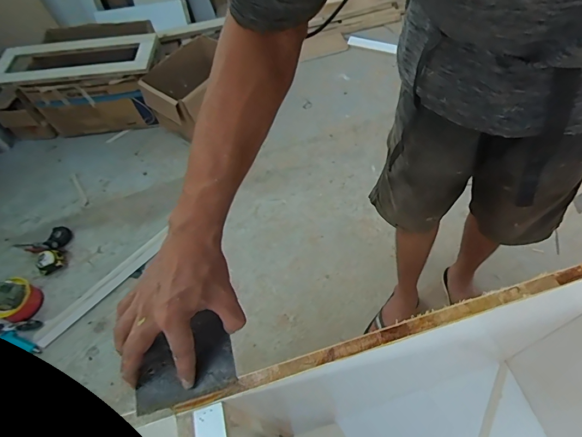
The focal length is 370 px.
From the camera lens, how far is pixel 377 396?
3.305ft

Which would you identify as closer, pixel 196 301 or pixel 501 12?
pixel 501 12

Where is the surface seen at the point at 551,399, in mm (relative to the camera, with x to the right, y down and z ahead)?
(667, 463, 897)

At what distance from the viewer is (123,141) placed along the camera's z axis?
167.6 cm

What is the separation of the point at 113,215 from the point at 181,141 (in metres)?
0.415

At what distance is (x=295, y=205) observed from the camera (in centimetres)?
140.0

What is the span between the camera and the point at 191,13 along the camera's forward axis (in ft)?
6.554

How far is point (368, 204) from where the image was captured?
1.334m

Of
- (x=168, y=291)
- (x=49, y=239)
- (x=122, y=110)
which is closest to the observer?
(x=168, y=291)

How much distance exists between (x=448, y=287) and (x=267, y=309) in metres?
0.567

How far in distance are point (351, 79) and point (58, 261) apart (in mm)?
1417

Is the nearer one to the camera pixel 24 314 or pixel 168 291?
pixel 168 291

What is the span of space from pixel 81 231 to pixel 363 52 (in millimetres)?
1504

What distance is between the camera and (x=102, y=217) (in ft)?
4.559

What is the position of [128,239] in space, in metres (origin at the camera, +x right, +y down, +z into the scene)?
(-0.579, 0.075, 1.364)

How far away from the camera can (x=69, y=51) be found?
4.976ft

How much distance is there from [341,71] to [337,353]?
161.4cm

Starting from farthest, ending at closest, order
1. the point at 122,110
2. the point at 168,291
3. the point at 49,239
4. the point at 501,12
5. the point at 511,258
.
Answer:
the point at 122,110 > the point at 49,239 > the point at 511,258 > the point at 168,291 > the point at 501,12

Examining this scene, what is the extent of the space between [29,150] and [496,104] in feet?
5.951

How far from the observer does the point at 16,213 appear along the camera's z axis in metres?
1.471

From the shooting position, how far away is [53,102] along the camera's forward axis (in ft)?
4.943

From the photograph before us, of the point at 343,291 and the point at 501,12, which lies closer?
the point at 501,12

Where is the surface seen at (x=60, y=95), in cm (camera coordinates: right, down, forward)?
(-88.2, -47.1, 148.3)
